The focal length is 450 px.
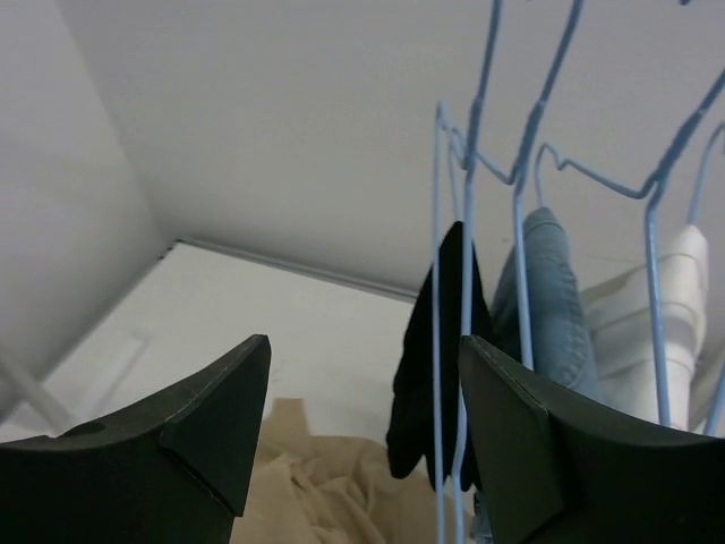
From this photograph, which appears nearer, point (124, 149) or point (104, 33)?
point (104, 33)

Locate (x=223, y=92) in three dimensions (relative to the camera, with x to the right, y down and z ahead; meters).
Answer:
(-0.243, -0.306, 0.732)

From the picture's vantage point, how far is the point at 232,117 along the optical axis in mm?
760

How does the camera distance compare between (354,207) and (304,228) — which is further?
(304,228)

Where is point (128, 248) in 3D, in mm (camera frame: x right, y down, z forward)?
(-539, -64, 983)

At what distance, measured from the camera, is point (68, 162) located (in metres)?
0.810

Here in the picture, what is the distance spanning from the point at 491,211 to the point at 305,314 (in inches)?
14.70

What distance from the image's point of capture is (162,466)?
0.071m

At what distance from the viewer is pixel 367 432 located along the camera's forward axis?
658 millimetres

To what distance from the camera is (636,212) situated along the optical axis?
0.635 meters

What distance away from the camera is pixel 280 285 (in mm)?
874

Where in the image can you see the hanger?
(467, 204)

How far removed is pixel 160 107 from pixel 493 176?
0.604 m

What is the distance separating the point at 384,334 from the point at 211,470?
700 millimetres

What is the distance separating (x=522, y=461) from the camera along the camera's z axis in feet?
0.288

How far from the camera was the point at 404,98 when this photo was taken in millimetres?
630

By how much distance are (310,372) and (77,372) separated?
0.390m
